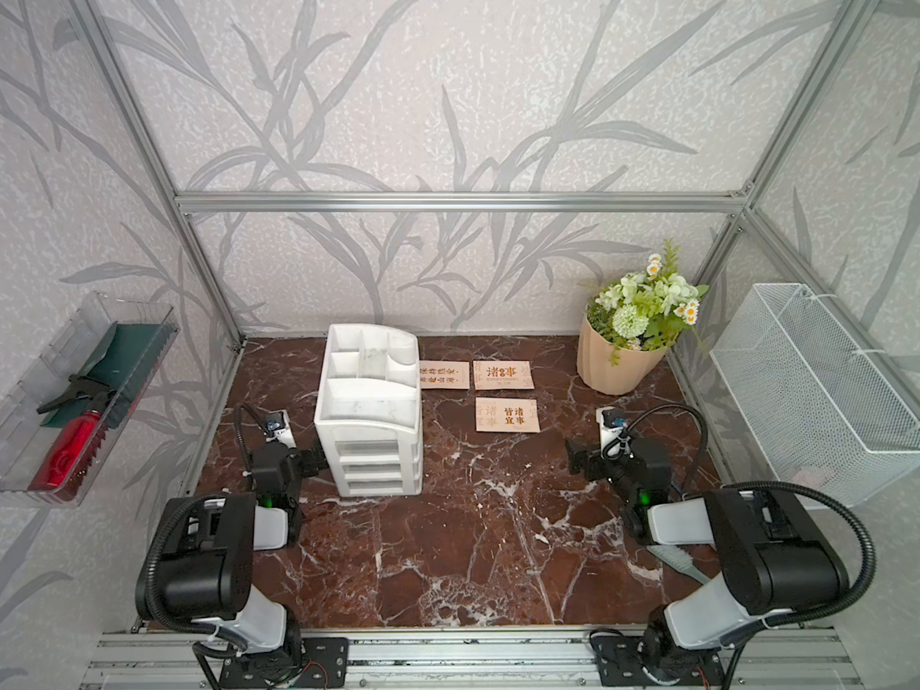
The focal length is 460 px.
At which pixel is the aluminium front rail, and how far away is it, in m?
(532, 663), 0.763 m
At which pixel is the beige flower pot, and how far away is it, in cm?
(597, 371), 103.9 cm
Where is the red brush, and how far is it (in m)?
(70, 461), 0.591 m
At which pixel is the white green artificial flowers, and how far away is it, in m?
(647, 309), 0.842 m
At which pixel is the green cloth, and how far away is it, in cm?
(123, 362), 74.4 cm
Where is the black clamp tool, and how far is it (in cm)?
(100, 393), 66.7 cm
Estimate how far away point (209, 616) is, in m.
0.46
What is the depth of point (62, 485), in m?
0.55
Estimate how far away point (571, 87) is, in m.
0.82
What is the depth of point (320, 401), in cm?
77.1
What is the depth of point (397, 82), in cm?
81.4
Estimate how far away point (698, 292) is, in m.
0.91
